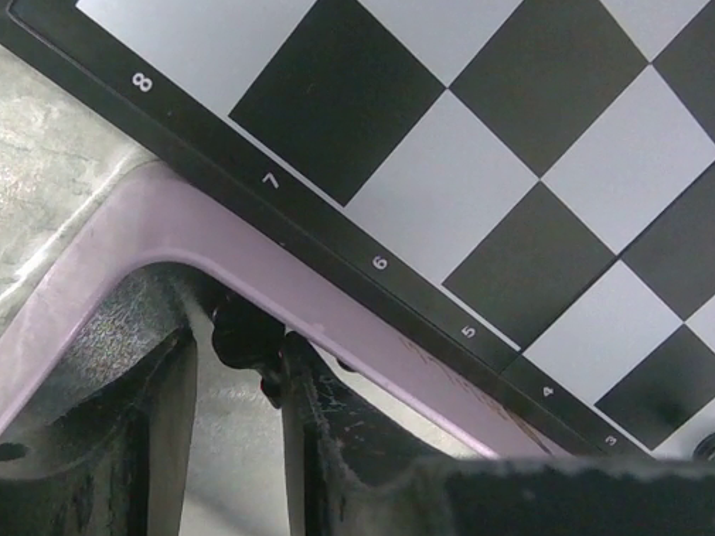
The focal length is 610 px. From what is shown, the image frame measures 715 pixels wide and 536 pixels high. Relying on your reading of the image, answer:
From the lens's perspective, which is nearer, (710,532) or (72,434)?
(710,532)

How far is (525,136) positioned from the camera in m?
0.137

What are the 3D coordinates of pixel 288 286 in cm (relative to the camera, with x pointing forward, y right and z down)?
(11.1, -1.3, 0.3)

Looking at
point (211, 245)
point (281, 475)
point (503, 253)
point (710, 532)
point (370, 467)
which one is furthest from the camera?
point (281, 475)

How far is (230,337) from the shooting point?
0.460ft

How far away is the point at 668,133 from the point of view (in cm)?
14.7

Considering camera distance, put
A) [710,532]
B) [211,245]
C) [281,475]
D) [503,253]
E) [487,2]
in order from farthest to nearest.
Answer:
[281,475] > [503,253] > [487,2] > [211,245] > [710,532]

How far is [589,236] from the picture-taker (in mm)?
153

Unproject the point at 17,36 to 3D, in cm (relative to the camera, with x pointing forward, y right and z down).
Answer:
(9.8, -5.9, -4.0)

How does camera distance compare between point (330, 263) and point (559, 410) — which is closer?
point (330, 263)

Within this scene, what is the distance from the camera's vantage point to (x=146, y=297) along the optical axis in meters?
0.139

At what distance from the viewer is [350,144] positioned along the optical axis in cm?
12.5

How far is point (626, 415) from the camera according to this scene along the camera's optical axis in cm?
18.4

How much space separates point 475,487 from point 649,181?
0.135 m

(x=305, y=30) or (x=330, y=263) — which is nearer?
(x=305, y=30)

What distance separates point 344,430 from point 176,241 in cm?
3.8

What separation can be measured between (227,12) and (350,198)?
1.75 inches

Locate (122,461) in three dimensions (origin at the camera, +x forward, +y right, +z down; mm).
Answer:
(72, -29, 24)

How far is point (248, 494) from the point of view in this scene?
17.5cm

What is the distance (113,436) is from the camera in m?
0.078

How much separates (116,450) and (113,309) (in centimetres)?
7.1

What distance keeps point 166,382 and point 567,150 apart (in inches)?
3.86

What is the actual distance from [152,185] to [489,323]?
0.287 ft
